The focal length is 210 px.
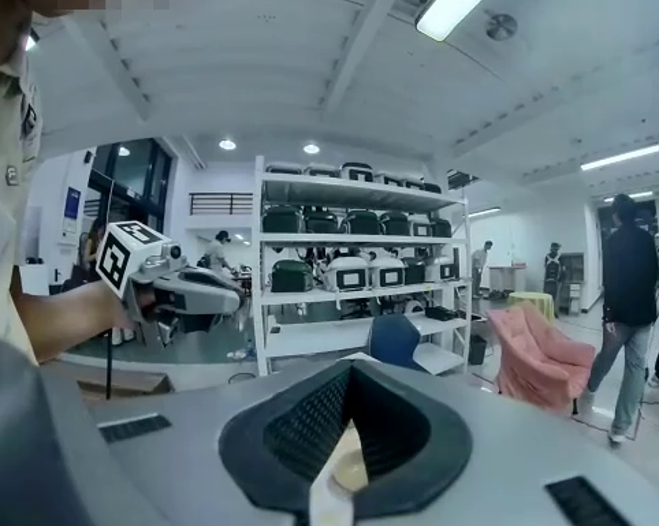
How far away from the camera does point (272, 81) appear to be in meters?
1.52

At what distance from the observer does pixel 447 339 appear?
229.3 cm

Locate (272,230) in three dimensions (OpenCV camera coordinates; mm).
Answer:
(-426, -243, 1515)

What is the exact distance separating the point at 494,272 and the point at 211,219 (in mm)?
9121

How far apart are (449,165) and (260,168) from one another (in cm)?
263.9

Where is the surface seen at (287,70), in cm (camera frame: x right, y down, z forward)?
(-41.2, -168.8, 140.7)

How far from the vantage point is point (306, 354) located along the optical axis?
138.5 centimetres

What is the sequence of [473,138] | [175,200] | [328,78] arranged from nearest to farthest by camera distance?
[328,78], [473,138], [175,200]

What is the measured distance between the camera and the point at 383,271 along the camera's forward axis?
63.26 inches

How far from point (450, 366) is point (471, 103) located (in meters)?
2.85

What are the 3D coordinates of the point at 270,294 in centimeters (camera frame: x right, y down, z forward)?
(-43.0, 22.6, 146.7)

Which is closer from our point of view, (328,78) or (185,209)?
(328,78)

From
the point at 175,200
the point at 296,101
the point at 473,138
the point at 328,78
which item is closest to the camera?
the point at 328,78

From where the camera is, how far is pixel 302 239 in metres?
1.41

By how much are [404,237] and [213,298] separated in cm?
160.0

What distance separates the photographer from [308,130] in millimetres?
2010

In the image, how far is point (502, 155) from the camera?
242.9cm

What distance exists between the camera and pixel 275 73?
1.43 metres

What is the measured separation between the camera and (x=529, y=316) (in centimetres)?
121.3

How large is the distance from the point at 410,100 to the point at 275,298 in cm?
232.0

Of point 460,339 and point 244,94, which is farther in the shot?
point 460,339

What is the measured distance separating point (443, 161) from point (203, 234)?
767.9 cm

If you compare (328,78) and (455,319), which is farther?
(455,319)
